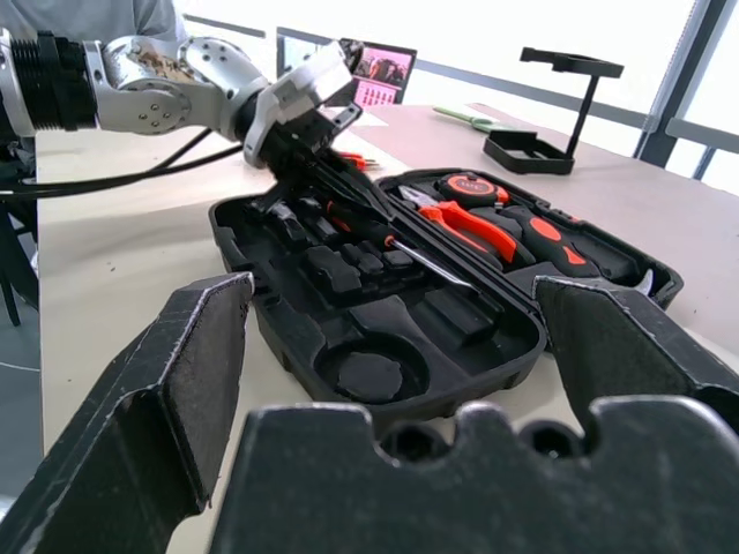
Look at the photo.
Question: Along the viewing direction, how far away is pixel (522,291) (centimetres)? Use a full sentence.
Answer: The depth of pixel (522,291) is 28.8 centimetres.

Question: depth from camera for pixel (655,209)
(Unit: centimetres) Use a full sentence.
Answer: The z-distance from the camera to pixel (655,209) is 52.6 centimetres.

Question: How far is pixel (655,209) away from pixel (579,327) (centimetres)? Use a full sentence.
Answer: The real-world distance between pixel (655,209) and pixel (579,327) is approximately 53.5 centimetres.

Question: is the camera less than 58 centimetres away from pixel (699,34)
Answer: no

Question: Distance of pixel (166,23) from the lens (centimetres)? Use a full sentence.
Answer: Pixel (166,23) sits 95.8 centimetres from the camera.

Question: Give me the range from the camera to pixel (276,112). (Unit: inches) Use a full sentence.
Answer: Pixel (276,112) has a depth from the camera of 12.1 inches.

